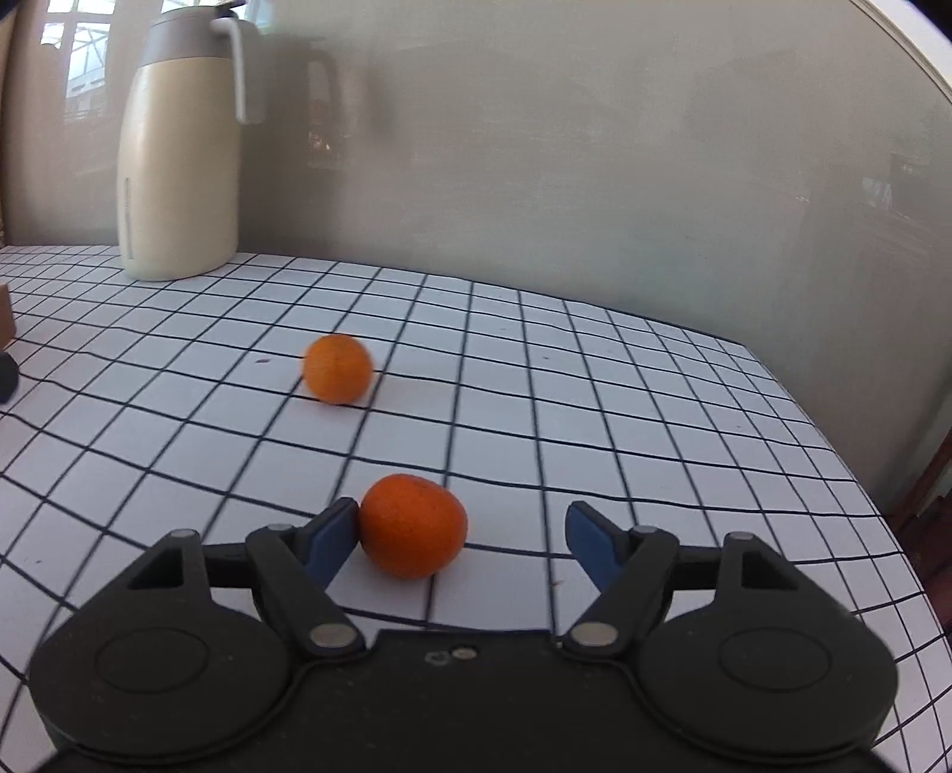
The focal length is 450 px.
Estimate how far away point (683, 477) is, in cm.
20.5
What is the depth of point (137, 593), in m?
0.055
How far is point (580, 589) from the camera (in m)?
0.143
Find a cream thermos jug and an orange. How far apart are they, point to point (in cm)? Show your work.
Cream thermos jug: at (196, 84), depth ≈ 27.2 cm
Orange: at (411, 521), depth ≈ 12.1 cm
Offset in the image plane ≈ 40.0 cm
Depth offset = 27.2 − 12.1 = 15.1 cm
Straight-line distance = √(offset in the image plane² + depth offset²) = √(40.0² + 15.1²) = 42.8 cm
